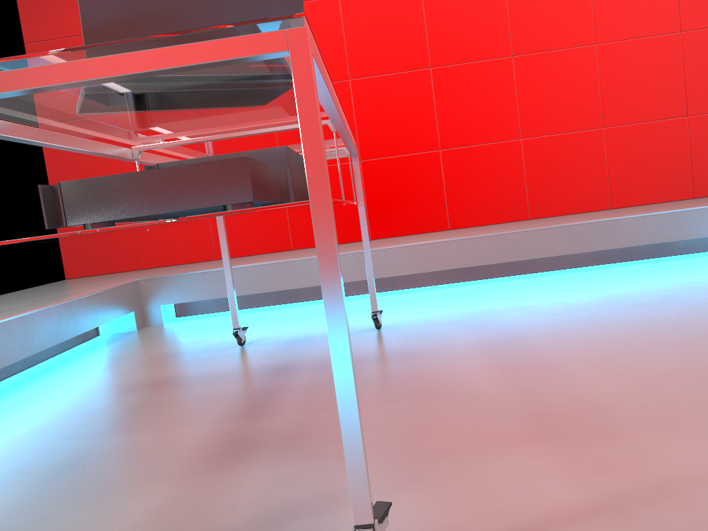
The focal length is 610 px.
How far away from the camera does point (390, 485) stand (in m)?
1.02

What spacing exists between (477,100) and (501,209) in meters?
0.69

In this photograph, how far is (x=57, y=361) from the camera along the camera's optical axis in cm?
251

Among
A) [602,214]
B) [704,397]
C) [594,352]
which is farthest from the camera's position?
[602,214]

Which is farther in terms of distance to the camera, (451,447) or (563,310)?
(563,310)

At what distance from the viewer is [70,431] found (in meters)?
1.54

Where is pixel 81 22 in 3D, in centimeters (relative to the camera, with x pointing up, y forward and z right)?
(34, 85, -38)

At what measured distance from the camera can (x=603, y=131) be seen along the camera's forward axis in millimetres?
3742

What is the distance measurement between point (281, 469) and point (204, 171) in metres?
0.56

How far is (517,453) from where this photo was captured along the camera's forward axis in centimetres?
108

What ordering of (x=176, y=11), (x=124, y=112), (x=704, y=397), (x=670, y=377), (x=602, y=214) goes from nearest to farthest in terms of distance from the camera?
1. (x=176, y=11)
2. (x=124, y=112)
3. (x=704, y=397)
4. (x=670, y=377)
5. (x=602, y=214)

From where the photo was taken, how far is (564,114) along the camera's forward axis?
3742 millimetres

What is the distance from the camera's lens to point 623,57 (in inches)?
146

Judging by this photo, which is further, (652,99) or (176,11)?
(652,99)

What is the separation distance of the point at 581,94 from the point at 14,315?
3255mm

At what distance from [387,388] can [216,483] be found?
0.56 metres

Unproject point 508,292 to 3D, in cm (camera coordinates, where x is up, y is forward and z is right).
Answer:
(-12, 276, 70)

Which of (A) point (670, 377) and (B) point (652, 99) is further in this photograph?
(B) point (652, 99)

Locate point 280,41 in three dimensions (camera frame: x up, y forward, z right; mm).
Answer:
(257, 703, -84)

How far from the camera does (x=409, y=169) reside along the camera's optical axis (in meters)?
3.82

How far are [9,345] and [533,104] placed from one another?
10.1 ft

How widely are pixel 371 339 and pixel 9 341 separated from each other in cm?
122

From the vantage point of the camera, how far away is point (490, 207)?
382 centimetres
